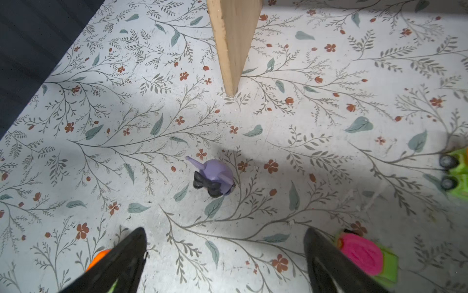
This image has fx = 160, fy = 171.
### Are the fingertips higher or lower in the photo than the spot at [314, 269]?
higher

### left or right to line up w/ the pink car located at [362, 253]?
right

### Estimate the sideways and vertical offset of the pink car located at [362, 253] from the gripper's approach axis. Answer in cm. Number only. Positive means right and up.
[11.8, -5.4]

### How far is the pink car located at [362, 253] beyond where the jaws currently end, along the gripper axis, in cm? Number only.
2.2

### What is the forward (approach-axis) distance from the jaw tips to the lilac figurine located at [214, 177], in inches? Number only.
2.6

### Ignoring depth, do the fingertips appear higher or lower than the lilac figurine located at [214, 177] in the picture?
lower

